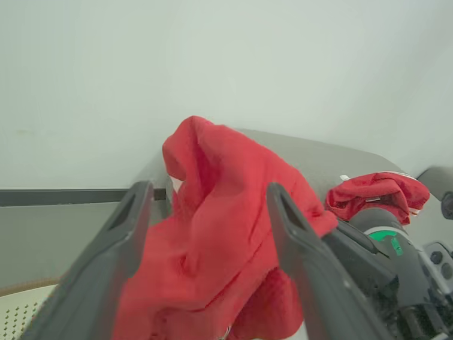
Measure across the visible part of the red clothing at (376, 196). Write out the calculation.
Physical size ≈ 19.3 cm
Edge pixels: (327, 193), (427, 200)
Size in pixels = √((427 - 327)² + (200 - 193)²) = 100 px
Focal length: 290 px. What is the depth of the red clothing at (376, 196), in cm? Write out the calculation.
Distance = focal length · physical size / size in pixels = 290 · 19.3 / 100 = 56.0 cm
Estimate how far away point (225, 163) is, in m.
0.168
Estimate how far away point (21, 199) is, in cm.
66.6
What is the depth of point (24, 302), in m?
0.428
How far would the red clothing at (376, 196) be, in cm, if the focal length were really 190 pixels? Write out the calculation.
Distance = focal length · physical size / size in pixels = 190 · 19.3 / 100 = 36.7 cm
